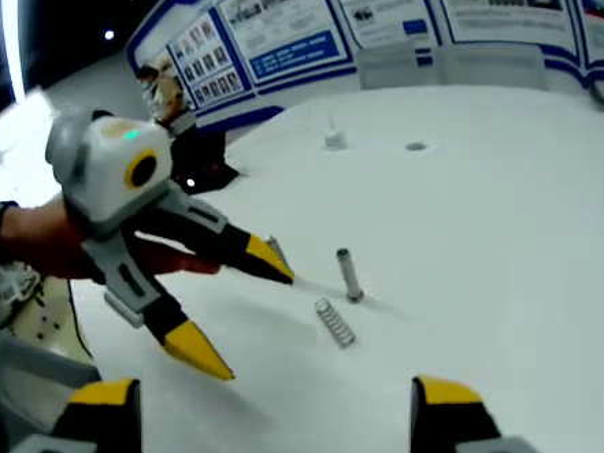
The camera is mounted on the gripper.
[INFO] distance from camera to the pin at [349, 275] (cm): 24
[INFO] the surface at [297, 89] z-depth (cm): 252
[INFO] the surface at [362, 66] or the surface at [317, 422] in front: surface at [317, 422]
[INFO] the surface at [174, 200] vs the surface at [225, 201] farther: surface at [225, 201]
